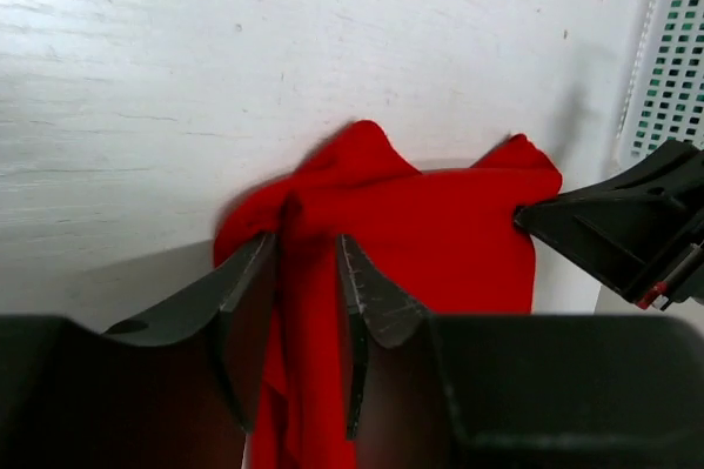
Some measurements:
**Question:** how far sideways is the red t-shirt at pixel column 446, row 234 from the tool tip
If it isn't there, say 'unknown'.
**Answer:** right 2.8 inches

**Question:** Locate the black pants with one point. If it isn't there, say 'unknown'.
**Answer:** unknown

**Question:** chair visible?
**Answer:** no

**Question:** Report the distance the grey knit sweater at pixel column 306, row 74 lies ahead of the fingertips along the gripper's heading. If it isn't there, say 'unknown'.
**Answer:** unknown

